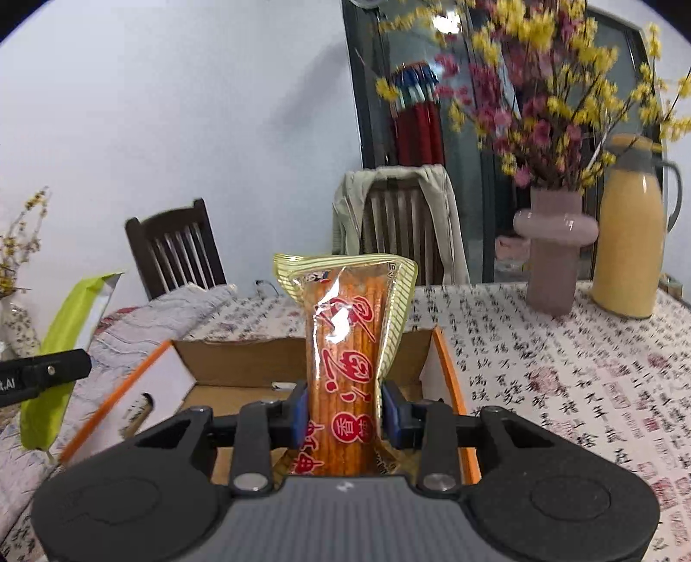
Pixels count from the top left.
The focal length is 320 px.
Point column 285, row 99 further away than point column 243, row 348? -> Yes.
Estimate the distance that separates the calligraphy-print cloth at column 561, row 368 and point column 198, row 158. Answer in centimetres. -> 135.5 cm.
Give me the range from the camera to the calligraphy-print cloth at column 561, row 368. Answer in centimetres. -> 32.8 cm.
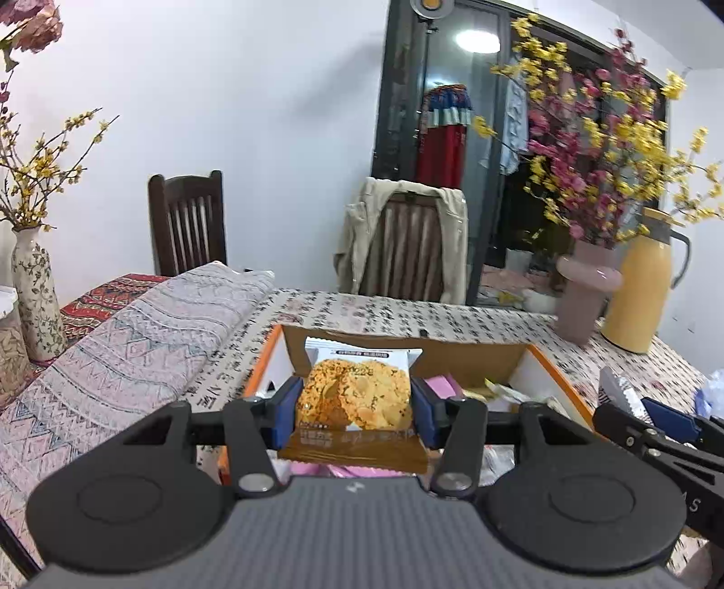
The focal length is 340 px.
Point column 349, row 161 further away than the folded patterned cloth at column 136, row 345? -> Yes.
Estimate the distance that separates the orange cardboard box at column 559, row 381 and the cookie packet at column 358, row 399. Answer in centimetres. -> 30.8 cm.
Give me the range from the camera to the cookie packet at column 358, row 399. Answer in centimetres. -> 12.7 cm.
